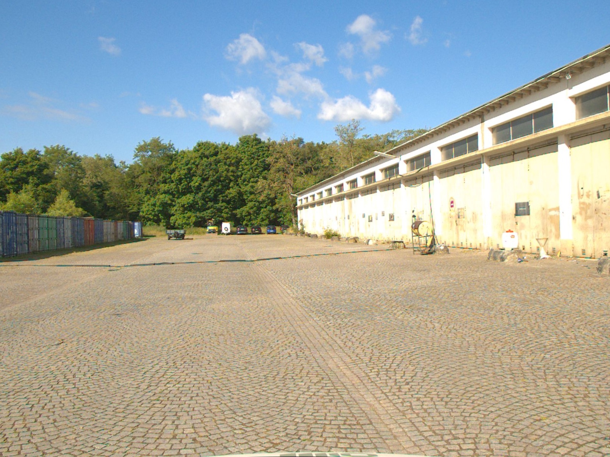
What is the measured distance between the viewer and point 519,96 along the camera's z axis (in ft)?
72.7

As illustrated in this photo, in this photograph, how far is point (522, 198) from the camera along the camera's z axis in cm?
2285

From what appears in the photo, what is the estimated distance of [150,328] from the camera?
918cm

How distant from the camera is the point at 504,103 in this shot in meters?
23.3

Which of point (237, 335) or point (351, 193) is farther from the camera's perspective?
point (351, 193)

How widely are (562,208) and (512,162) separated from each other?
4.08 m

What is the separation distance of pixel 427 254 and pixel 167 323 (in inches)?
661

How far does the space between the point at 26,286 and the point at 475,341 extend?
48.6 feet

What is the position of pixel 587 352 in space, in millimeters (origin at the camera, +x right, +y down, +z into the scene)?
(3027, 1272, 6647)

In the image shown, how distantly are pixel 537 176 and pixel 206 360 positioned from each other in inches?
692

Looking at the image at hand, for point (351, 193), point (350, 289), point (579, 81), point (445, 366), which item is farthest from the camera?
point (351, 193)

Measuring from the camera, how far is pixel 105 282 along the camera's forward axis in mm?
19030

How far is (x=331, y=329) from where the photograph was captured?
355 inches

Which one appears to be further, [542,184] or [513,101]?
[513,101]

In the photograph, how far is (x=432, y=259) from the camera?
2270cm

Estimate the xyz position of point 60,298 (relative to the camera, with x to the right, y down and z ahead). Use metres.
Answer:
(-5.91, 1.61, 14.80)

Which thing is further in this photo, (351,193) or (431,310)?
(351,193)

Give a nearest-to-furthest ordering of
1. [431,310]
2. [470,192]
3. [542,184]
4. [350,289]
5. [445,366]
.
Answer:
[445,366], [431,310], [350,289], [542,184], [470,192]

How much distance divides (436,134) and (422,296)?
20.0 meters

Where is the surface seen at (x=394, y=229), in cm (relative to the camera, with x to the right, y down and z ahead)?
(582, 6, 4002)

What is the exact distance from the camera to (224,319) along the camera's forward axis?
33.2 ft

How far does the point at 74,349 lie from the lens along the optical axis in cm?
781

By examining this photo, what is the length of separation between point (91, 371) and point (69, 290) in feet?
37.0
